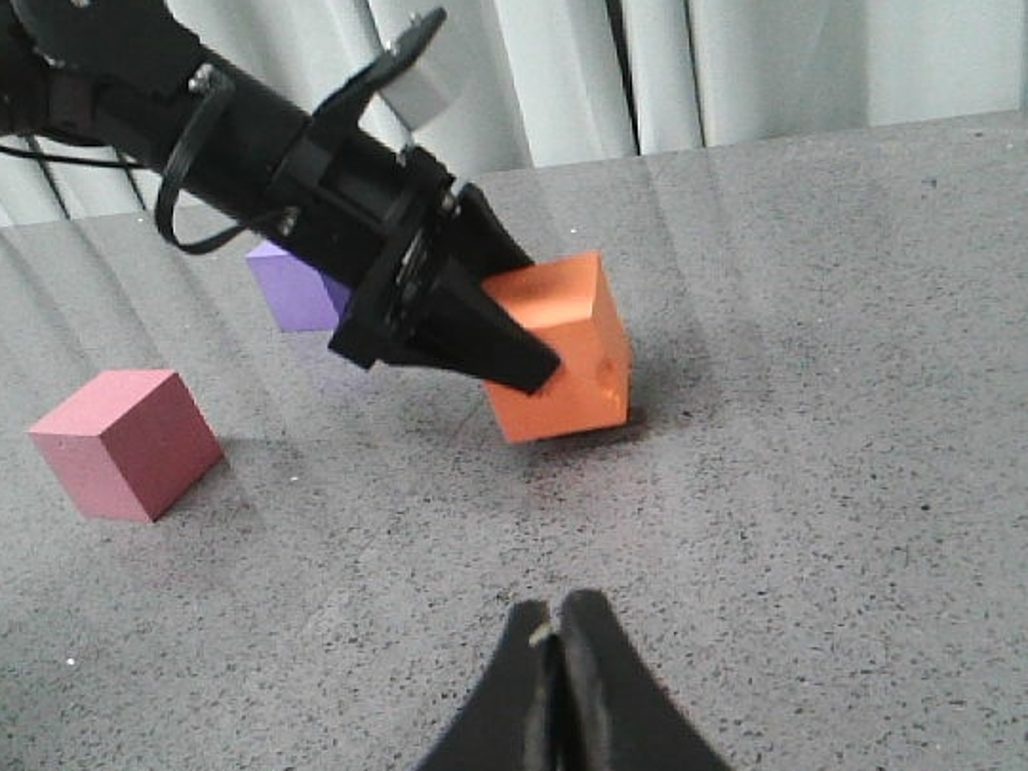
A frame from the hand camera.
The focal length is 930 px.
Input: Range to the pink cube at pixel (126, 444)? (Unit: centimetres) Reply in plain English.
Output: The pink cube at pixel (126, 444) has a depth from the camera of 47.7 cm.
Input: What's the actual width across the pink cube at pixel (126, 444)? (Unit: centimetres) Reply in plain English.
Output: Side to side, the width of the pink cube at pixel (126, 444) is about 8.2 cm.
